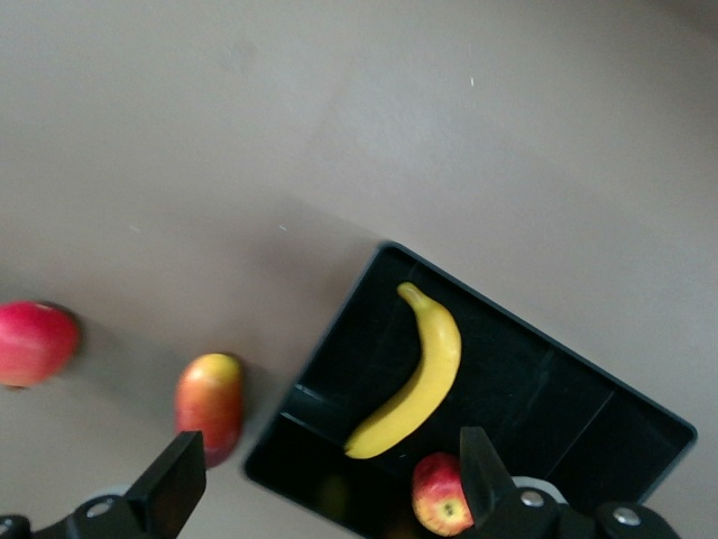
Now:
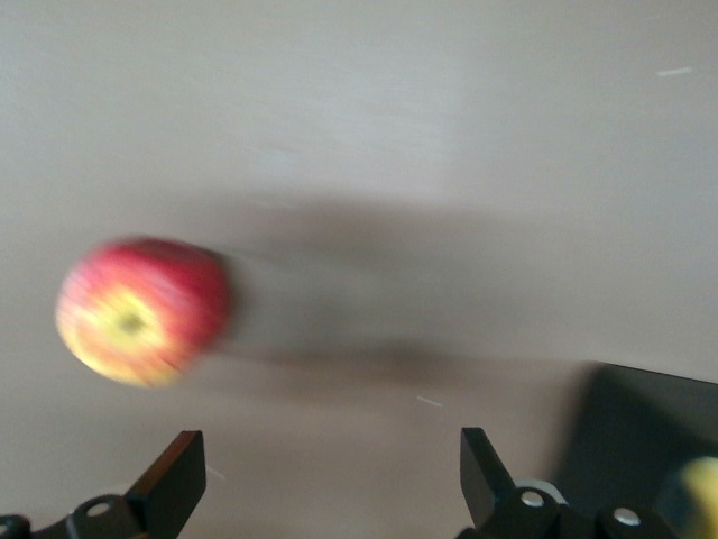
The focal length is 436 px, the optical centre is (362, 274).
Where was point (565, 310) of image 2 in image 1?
[384, 200]
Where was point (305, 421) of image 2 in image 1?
[208, 217]
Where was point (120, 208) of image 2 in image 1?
[142, 41]
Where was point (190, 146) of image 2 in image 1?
[196, 20]
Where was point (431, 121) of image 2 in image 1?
[337, 58]
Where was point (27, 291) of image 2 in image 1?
[64, 70]
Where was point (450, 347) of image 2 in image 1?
[310, 199]
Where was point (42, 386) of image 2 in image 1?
[49, 135]
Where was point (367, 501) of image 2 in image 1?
[229, 287]
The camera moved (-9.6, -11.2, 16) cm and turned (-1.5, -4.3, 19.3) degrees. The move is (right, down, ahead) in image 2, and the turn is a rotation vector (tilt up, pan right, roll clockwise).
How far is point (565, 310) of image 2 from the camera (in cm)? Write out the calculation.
Same point in image 1: (384, 200)
Lens distortion: small
With the camera's turn undone = (384, 200) rotated by (1.5, 4.3, -19.3) degrees = (389, 179)
Parallax in x = 389 − 565 = -176 px
Pixels from centre = 389 − 362 = 27 px
Depth = (focal length × move right − pixels from centre × move ahead) ÷ parallax = (436 × (-9.6) − 27 × 16) ÷ (-176) = (-4185.6 − 432) ÷ (-176) = -4617.6 ÷ (-176) = 26.2 cm
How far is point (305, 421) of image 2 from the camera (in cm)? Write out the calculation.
Same point in image 1: (208, 217)
Lens distortion: small
With the camera's turn undone = (208, 217) rotated by (1.5, 4.3, -19.3) degrees = (231, 255)
Parallax in y = 255 − 421 = -166 px
Pixels from centre = 255 − 274 = -19 px
Depth = (focal length × move down − pixels from centre × move ahead) ÷ parallax = (436 × (-11.2) − (-19) × 16) ÷ (-166) = (-4883.2 − (-304)) ÷ (-166) = -4579.2 ÷ (-166) = 27.6 cm
